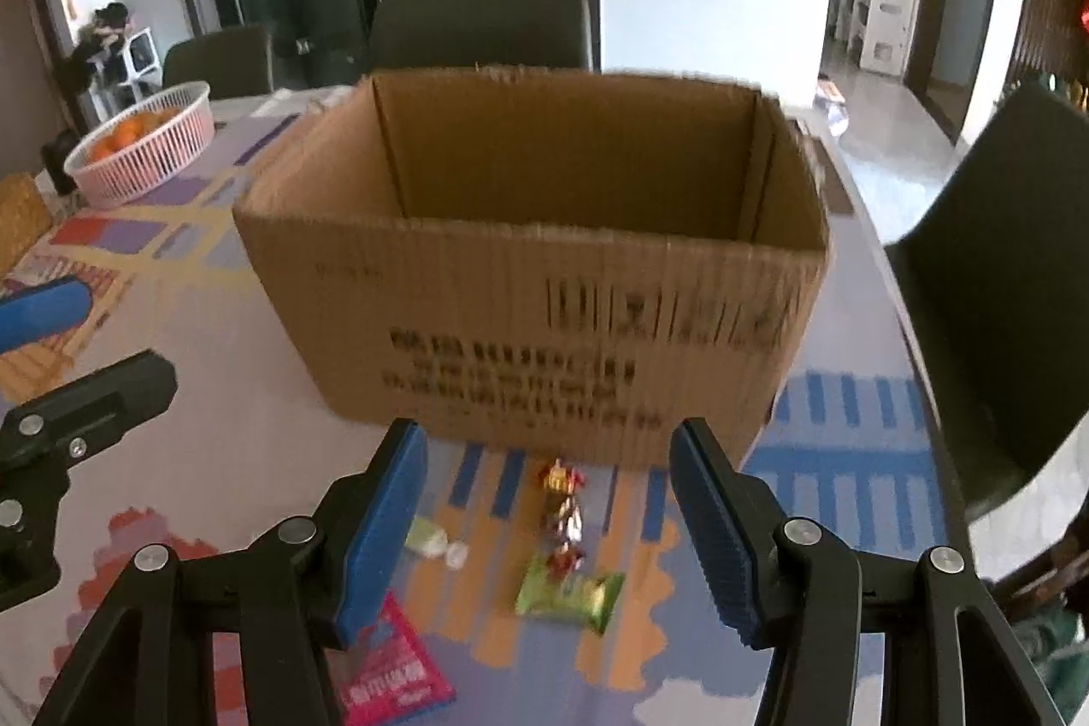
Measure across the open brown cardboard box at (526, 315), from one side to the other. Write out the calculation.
True size: about 20.0 cm
Opposite edges: (517, 448), (543, 69)
Size in the image = sqrt((543 - 517)^2 + (448 - 69)^2) = 380 px
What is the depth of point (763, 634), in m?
0.06
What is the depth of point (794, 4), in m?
1.09
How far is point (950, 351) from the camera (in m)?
0.56
